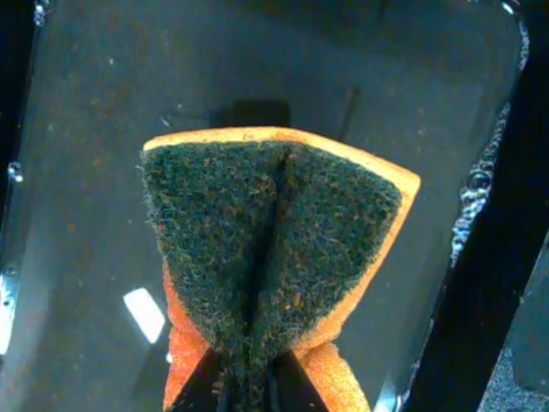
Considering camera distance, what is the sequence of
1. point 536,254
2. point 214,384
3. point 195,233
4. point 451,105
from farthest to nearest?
1. point 451,105
2. point 536,254
3. point 195,233
4. point 214,384

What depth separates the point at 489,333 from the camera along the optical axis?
0.156 m

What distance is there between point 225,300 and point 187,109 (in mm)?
95

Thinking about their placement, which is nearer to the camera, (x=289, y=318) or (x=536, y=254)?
(x=289, y=318)

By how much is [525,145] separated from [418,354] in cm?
9.0

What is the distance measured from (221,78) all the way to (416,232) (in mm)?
95

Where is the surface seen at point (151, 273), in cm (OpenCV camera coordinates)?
(-4.9, 2.7, 17.3)

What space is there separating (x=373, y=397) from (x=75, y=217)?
143 mm

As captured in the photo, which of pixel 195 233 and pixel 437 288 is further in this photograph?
pixel 437 288

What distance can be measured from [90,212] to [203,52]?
0.074 metres

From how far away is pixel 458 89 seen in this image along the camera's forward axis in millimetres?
169

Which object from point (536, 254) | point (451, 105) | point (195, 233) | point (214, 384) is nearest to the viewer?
point (214, 384)

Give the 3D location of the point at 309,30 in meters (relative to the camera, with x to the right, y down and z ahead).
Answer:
(0.013, -0.064, 0.162)

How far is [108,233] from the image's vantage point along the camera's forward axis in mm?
170

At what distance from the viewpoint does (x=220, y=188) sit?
0.306 feet

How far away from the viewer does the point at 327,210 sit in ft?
0.312

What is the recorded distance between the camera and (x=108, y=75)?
159 mm

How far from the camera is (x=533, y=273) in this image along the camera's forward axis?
14.6cm

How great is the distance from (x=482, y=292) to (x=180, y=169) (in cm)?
12.4

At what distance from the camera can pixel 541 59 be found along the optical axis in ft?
0.530

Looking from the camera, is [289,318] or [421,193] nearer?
[289,318]

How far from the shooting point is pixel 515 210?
0.518ft

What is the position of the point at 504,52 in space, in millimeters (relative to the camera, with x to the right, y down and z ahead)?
(85, -57, 168)
